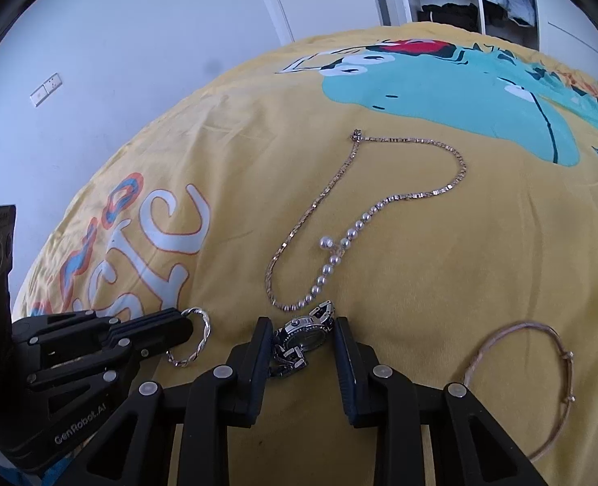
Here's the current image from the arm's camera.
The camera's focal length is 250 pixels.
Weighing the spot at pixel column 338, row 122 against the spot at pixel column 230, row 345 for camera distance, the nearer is the spot at pixel column 230, row 345.
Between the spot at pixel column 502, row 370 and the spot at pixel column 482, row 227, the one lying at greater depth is the spot at pixel column 482, row 227.
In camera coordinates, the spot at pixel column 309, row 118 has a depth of 8.5 inches.
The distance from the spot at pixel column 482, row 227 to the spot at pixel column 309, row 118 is 7.0 inches.
